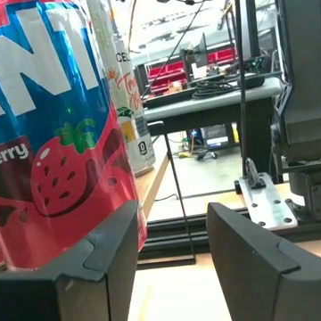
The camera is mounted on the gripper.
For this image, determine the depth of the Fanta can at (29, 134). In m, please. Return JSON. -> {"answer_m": 0.117}
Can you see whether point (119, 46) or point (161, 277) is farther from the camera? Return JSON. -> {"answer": "point (161, 277)"}
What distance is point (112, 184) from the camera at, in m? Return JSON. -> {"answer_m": 0.135}
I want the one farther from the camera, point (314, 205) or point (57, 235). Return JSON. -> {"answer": "point (314, 205)"}
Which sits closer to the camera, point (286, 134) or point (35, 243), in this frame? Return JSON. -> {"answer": "point (35, 243)"}
